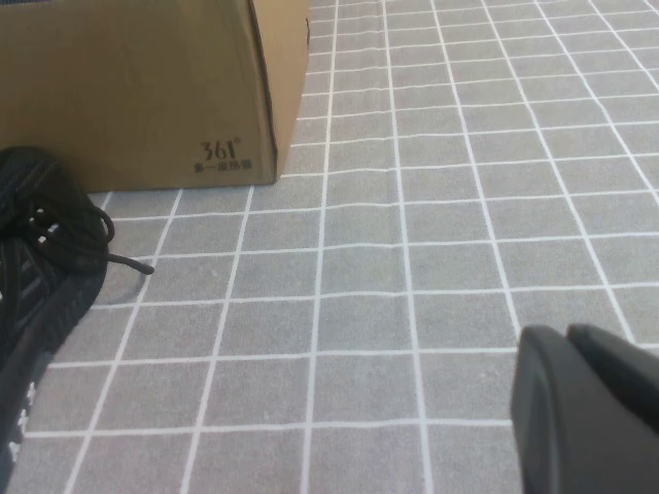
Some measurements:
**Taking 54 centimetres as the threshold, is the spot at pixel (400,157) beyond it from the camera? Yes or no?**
No

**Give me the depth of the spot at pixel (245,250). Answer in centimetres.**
35.7 centimetres

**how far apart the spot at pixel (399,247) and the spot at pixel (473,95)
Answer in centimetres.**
18.9 centimetres

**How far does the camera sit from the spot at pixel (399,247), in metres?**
0.347 metres

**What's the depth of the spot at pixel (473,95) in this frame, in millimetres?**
475 millimetres

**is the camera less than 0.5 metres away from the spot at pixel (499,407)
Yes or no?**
Yes

